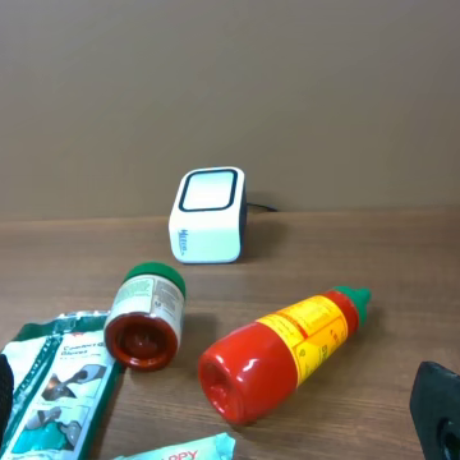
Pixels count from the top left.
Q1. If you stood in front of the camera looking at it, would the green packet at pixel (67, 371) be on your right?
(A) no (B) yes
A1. (B) yes

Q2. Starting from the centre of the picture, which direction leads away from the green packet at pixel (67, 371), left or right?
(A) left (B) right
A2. (B) right

